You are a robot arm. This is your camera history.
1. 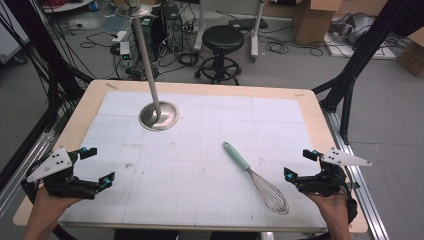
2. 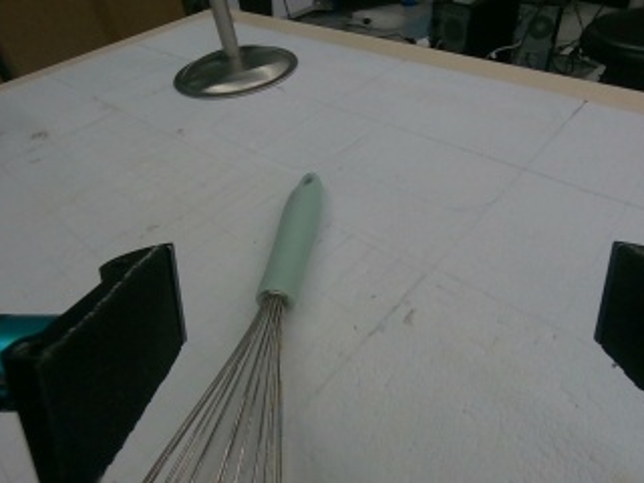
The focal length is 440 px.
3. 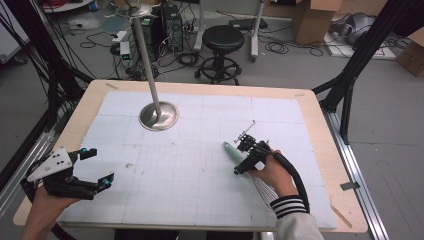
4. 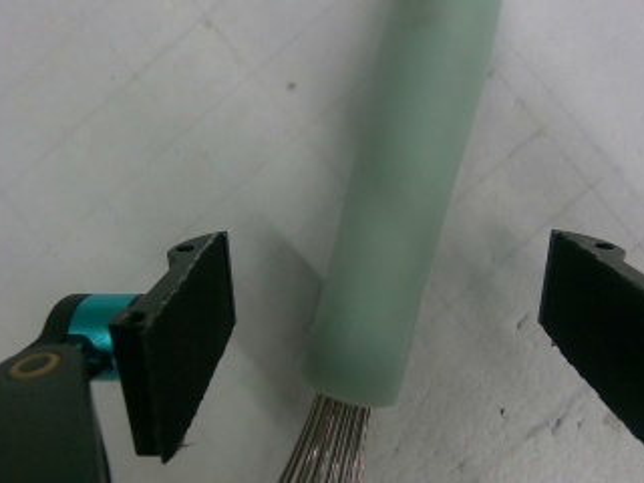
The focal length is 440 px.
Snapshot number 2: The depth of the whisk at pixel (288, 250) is 26 cm.
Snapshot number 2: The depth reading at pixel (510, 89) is 40 cm.
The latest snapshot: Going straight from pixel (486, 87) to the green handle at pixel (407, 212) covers 4 cm.
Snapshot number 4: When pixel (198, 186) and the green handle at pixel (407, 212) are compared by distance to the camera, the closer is the green handle at pixel (407, 212).
